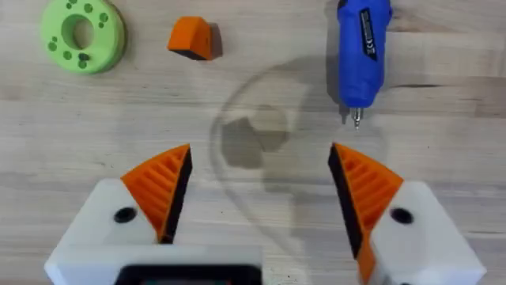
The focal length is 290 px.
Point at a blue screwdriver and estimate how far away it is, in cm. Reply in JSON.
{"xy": [364, 15], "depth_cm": 28.0}
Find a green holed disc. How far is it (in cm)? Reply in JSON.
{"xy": [92, 59], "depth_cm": 32.2}
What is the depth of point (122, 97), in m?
0.348
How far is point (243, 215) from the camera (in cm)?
36.4
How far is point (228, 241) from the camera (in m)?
0.371
